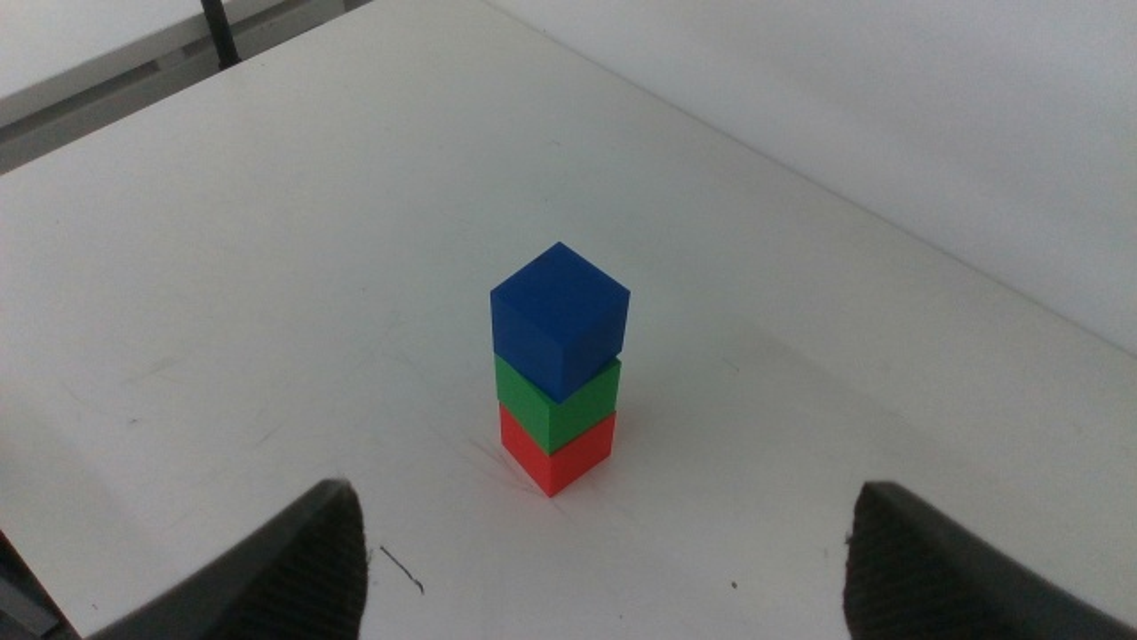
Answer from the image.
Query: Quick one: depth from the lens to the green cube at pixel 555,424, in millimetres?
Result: approximately 432 millimetres
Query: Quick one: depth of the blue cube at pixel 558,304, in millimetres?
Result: approximately 387 millimetres
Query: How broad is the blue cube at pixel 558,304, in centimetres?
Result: approximately 6.9 centimetres
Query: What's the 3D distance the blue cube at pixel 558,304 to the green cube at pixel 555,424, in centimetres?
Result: approximately 7.8 centimetres
